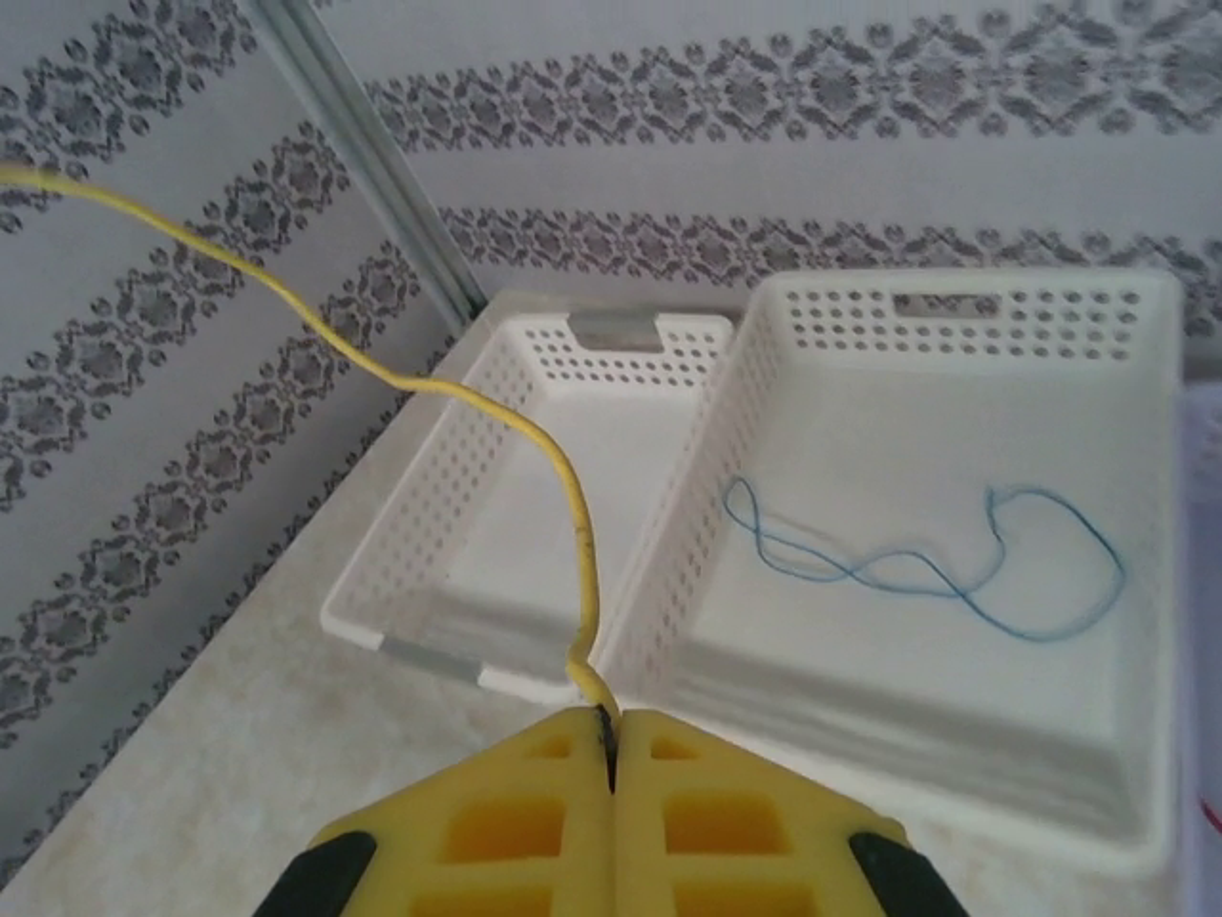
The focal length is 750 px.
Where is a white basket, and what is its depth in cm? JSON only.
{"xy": [881, 396], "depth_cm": 54.4}
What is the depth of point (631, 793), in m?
0.070
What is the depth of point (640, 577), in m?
0.429
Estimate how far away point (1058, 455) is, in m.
0.469
